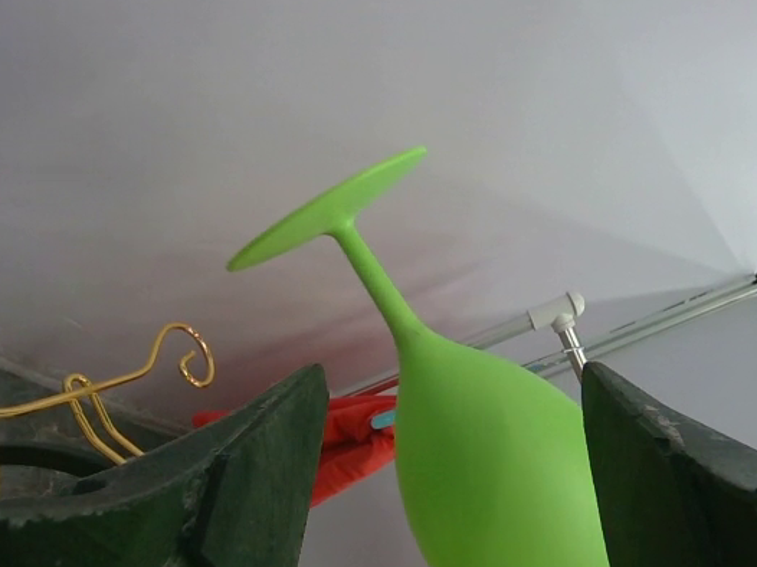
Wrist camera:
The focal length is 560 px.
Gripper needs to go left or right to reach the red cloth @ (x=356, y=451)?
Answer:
left
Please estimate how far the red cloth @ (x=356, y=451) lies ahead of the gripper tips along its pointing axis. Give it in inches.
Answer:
4.9 in
